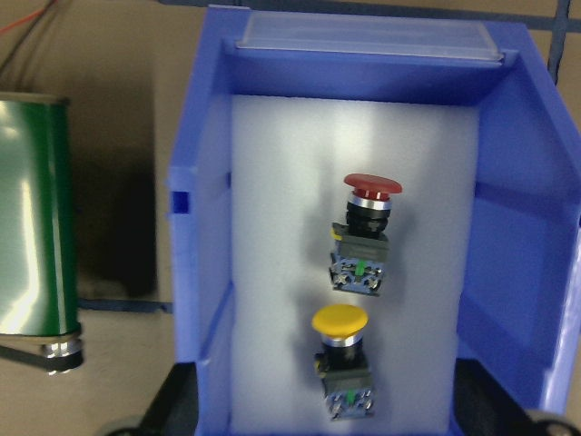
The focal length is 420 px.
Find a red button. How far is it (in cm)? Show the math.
Position in the image: (369, 186)
Opposite edges: (346, 183), (402, 192)
Size in the image = sqrt((402 - 346)^2 + (192 - 183)^2) = 57 px
Real size ≈ 3.9 cm
Depth = focal length * real size / size in the image = 420 * 3.9 / 57 = 28.7 cm
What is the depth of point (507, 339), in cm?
26.6
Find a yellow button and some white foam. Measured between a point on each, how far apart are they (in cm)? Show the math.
Yellow button: at (339, 322), depth ≈ 31.4 cm
White foam: at (297, 145), depth ≈ 31.0 cm
Difference across the image ≈ 13.5 cm
Depth difference = 31.4 - 31.0 = 0.4 cm
Total distance = sqrt(difference across the image^2 + depth difference^2) = sqrt(13.5^2 + 0.4^2) = 13.5 cm
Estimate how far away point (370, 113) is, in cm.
30.6
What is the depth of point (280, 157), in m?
0.31
